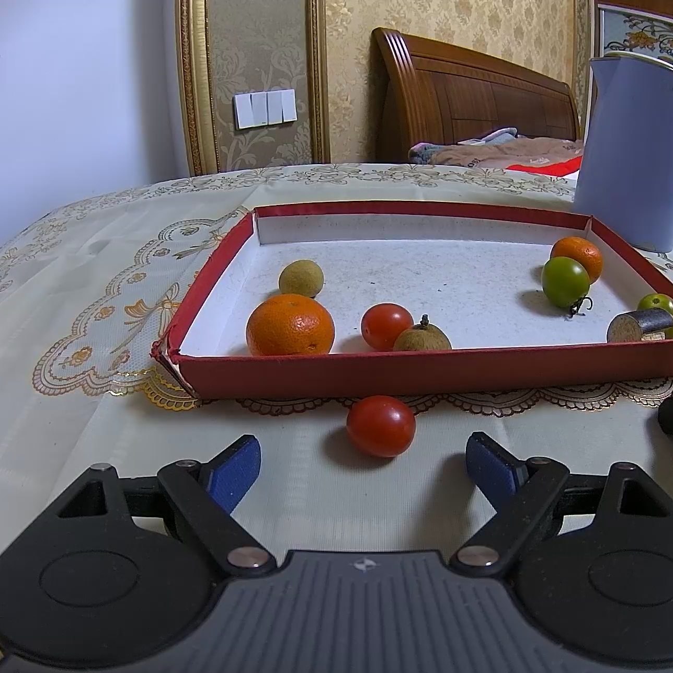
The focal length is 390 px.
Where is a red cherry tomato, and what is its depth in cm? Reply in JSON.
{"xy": [381, 425], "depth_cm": 15.1}
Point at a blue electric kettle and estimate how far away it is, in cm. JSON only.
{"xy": [635, 152], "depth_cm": 31.6}
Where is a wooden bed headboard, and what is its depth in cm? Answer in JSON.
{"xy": [472, 94], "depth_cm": 125.5}
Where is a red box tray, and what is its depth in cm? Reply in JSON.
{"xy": [420, 369], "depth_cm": 16.9}
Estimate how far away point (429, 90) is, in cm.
108.9
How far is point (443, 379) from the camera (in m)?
0.174
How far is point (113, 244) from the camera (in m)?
0.359
